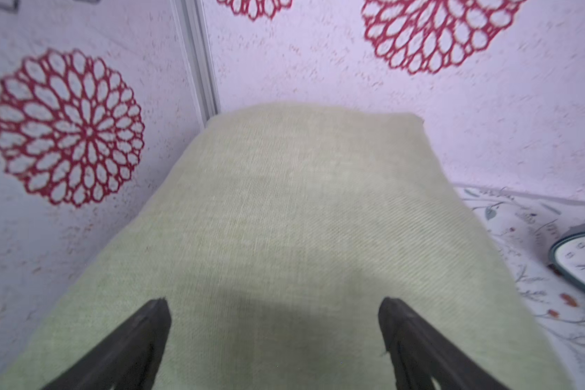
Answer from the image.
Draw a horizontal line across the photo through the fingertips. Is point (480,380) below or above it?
below

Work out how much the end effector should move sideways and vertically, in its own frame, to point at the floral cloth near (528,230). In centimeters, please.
right by 35.2 and down by 12.3

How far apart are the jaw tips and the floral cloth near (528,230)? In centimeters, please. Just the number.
42.3

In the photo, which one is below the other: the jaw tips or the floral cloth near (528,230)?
the jaw tips

